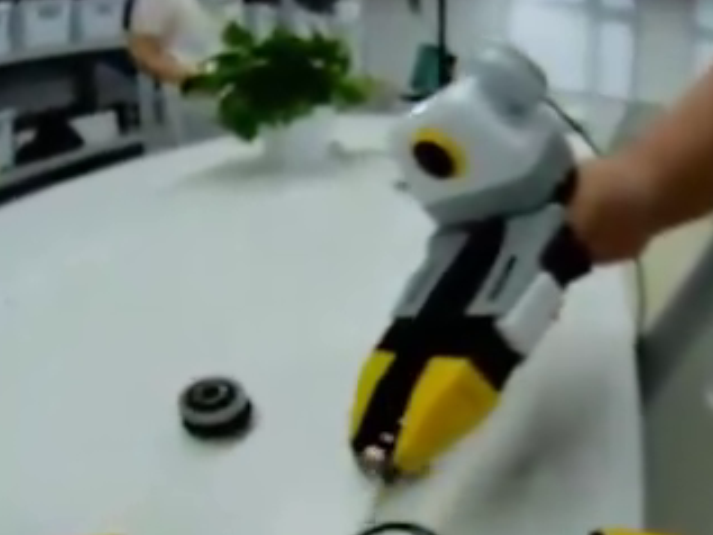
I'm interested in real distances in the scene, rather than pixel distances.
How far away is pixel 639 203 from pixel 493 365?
141 mm

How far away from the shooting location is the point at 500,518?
0.653 feet

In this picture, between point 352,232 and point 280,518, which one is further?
point 352,232

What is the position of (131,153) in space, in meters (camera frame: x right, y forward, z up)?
(-1.403, 2.730, 0.746)

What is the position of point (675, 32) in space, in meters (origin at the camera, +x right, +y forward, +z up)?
(3.410, 3.889, 2.667)

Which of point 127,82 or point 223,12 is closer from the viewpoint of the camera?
point 223,12

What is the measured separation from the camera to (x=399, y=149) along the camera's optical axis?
229 mm

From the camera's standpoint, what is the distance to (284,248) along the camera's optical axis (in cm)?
53.2

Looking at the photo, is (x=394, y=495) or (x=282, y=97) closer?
(x=394, y=495)

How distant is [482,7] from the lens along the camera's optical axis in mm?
4803

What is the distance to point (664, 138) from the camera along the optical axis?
0.243 metres

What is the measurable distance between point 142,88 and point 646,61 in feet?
15.779

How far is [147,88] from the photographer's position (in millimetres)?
2388

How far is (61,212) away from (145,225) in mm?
274

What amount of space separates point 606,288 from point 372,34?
5502 millimetres

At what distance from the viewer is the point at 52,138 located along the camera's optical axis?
2.085 meters

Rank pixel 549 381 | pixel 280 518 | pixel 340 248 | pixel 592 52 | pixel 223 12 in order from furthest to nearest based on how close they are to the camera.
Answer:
pixel 592 52
pixel 223 12
pixel 340 248
pixel 549 381
pixel 280 518

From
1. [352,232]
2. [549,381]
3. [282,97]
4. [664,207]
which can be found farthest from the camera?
[282,97]

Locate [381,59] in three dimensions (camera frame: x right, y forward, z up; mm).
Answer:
(287, 5232, 2442)

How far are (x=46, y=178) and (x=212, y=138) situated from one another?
4.730 feet

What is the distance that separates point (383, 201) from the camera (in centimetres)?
71.6

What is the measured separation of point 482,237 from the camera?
23.7 centimetres

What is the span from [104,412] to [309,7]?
4431 mm
